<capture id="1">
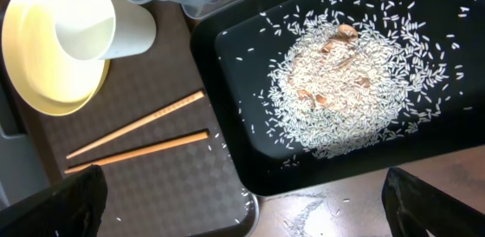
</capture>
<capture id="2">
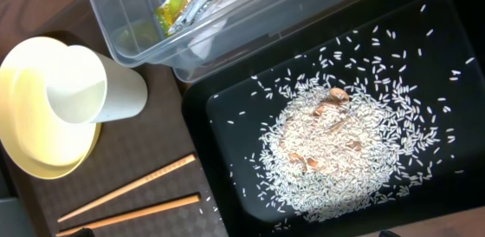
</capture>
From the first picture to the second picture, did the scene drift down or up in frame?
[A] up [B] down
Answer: [B]
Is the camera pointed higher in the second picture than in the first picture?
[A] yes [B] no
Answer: [A]
